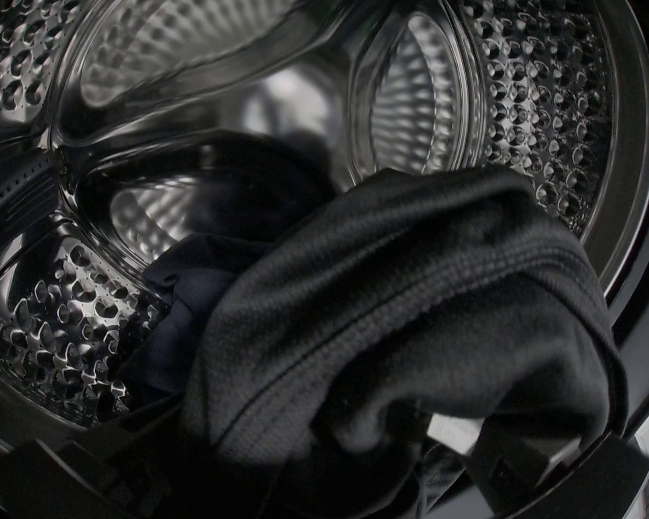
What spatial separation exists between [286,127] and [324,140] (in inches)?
1.35

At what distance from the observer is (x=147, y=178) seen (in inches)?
5.98

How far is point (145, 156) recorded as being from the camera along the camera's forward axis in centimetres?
13.8

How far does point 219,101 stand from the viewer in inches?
5.21

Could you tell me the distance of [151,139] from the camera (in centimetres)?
13.3

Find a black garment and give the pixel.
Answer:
(413, 305)

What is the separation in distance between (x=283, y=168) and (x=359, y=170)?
0.238ft

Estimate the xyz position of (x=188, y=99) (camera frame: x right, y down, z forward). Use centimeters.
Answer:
(-10.5, -12.9, 12.2)

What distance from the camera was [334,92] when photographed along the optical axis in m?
0.15

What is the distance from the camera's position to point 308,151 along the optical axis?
0.579 feet

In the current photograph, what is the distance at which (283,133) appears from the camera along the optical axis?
163mm

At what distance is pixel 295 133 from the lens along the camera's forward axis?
165 mm

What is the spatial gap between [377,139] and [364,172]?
0.04m

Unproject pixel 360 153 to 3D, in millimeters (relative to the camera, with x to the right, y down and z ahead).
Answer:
(34, -101, 185)
